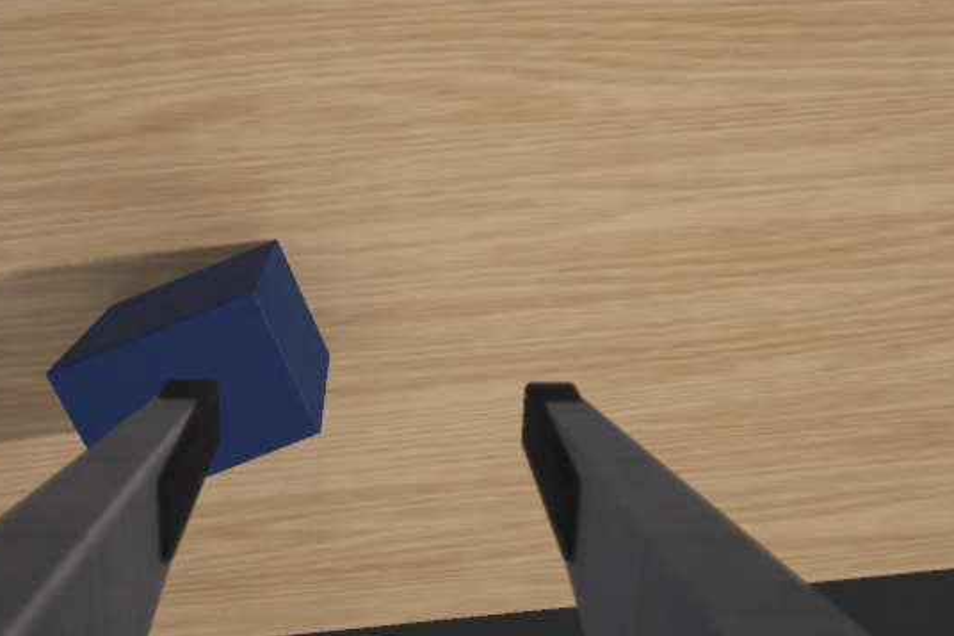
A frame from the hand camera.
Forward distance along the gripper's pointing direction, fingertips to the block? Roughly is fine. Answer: 93 millimetres
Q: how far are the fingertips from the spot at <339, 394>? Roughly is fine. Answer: 165 millimetres
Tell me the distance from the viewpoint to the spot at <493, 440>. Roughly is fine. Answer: 278 millimetres
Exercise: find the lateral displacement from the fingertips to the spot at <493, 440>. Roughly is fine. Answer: right by 43 millimetres
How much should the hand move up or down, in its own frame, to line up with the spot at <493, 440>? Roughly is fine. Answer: down by 90 millimetres
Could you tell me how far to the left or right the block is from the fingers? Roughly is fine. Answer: left by 46 millimetres
